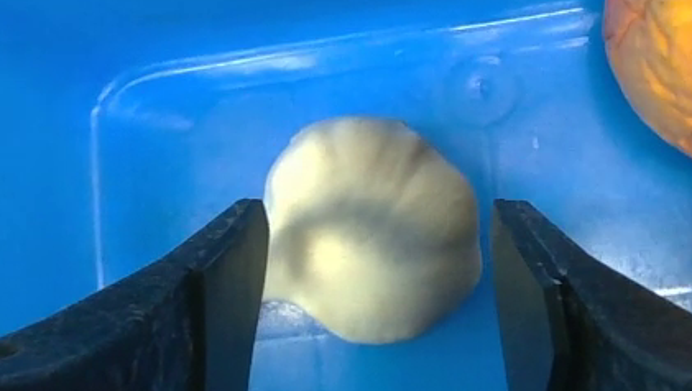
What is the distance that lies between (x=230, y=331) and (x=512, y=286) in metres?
0.05

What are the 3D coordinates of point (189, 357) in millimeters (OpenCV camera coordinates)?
(-21, 22, 101)

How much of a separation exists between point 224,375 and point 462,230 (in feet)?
0.27

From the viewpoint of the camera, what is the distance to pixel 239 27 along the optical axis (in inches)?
8.12

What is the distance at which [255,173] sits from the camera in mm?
212

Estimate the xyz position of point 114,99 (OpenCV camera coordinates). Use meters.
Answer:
(-0.070, -0.030, 0.222)

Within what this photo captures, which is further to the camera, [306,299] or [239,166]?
[239,166]

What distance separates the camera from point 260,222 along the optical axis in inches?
5.66

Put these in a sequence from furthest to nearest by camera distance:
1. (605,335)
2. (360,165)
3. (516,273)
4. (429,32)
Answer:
1. (429,32)
2. (360,165)
3. (516,273)
4. (605,335)

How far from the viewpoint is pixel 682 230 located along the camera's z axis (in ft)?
0.61

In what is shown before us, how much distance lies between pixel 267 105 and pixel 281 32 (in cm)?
2.2

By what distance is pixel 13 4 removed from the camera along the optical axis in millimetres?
182

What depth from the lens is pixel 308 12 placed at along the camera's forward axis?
201mm

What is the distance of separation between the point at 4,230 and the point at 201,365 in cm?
11.2

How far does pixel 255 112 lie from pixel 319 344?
6.9 centimetres

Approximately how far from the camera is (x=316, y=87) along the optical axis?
21.0 cm

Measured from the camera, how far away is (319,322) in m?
0.19

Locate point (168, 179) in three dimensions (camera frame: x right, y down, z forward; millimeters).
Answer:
(-52, -5, 218)

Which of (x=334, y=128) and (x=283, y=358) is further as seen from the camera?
(x=283, y=358)

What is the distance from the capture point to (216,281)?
113 mm

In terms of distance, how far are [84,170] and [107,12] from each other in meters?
0.05

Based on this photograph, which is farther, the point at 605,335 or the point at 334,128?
the point at 334,128

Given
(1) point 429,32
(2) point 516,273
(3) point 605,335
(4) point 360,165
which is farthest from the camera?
(1) point 429,32
